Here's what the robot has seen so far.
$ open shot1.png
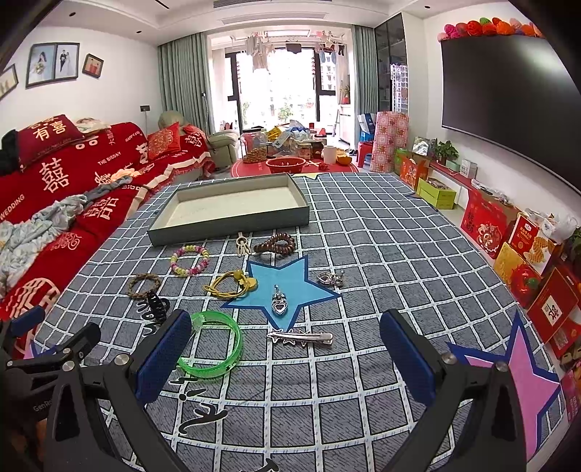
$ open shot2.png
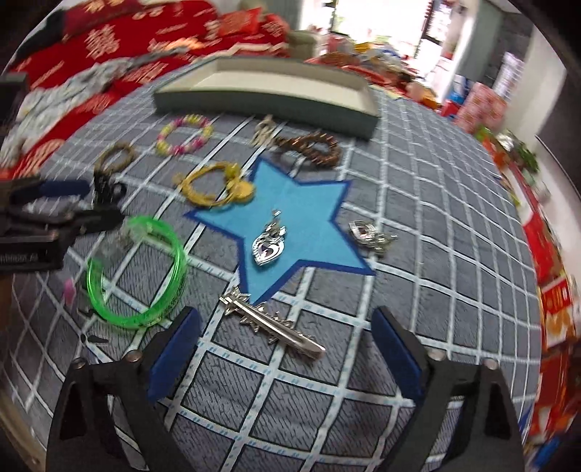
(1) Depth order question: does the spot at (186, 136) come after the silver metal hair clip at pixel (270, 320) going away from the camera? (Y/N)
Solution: Y
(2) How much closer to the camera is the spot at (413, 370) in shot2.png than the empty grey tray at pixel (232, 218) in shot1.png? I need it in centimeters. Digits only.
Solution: 29
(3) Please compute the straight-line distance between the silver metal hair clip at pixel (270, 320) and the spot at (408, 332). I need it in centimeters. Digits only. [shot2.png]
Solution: 7
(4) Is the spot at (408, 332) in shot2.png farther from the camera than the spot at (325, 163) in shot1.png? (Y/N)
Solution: N
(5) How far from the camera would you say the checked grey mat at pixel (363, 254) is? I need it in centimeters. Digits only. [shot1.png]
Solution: 31
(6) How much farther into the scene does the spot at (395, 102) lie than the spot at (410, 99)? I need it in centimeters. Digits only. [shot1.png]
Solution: 30
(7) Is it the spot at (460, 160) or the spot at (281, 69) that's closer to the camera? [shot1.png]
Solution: spot at (460, 160)
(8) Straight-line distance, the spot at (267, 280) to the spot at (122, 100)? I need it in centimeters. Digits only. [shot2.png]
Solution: 46
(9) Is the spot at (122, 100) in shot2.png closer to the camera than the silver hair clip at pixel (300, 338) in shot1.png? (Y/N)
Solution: N
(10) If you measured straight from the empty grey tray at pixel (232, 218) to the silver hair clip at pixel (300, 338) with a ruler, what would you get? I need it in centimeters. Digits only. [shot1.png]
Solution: 23
